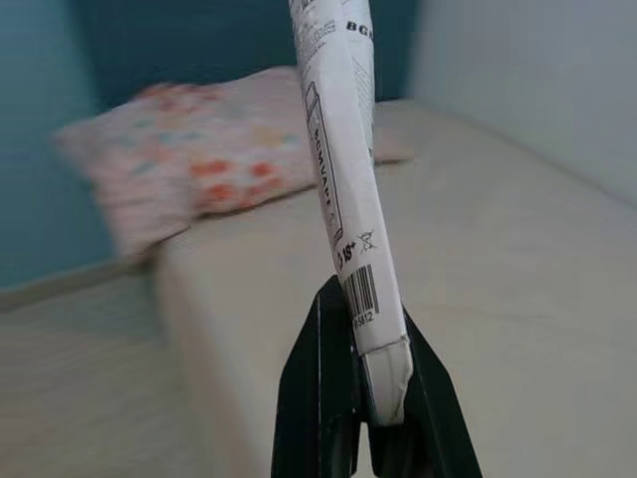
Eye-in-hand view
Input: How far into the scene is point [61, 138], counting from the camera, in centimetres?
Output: 81.8 cm.
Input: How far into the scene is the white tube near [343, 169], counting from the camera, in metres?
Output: 0.081 m.
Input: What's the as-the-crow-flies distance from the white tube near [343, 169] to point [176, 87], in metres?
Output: 0.865 m.
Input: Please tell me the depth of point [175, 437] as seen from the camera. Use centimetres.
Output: 85.3 cm.
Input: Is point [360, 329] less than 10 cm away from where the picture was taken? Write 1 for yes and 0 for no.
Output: 1
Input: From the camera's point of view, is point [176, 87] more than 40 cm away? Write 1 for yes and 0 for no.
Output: 1
